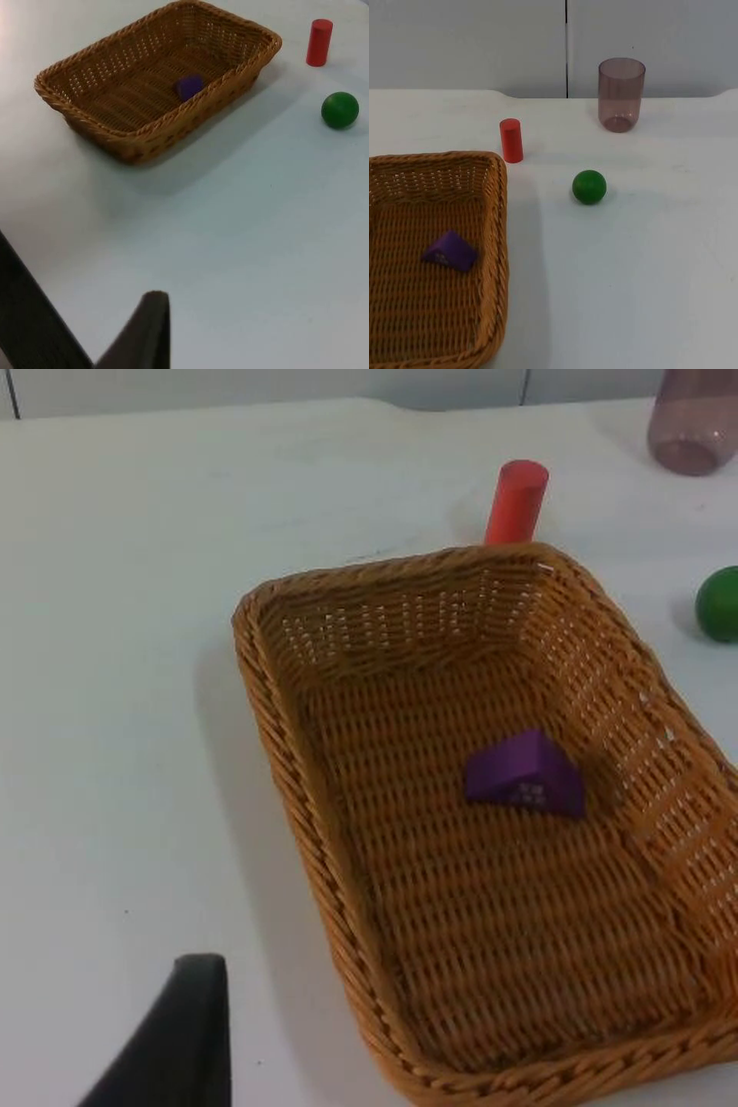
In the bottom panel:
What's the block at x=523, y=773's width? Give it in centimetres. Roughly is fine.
4 centimetres
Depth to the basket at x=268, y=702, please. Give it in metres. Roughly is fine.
0.47 metres
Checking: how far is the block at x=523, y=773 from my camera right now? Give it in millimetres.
474 millimetres
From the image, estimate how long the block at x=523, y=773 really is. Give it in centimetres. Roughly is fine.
6 centimetres
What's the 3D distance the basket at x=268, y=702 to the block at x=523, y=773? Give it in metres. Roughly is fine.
0.13 metres
